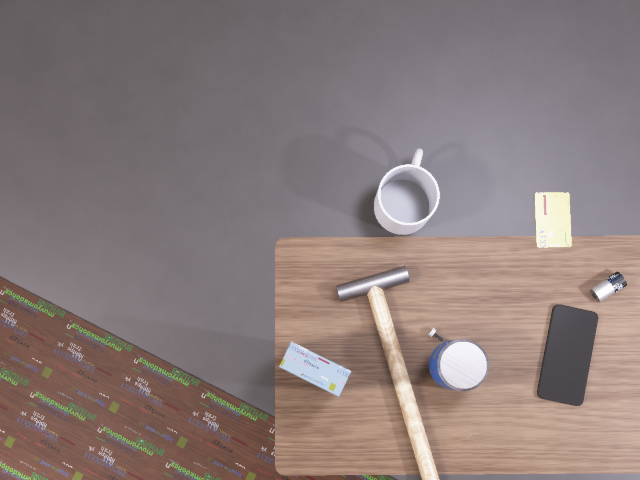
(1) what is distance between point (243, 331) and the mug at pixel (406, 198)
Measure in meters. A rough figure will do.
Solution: Looks like 0.3 m.
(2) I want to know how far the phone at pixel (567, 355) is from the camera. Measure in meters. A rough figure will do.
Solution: 1.5 m from the camera.
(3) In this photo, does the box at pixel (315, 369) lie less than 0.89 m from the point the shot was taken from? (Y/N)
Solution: N
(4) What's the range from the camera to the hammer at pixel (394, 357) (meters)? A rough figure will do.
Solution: Close to 1.5 m.
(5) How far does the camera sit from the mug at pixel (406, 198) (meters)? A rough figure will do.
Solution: About 1.6 m.
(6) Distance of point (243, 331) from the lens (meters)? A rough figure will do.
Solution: Approximately 1.5 m.
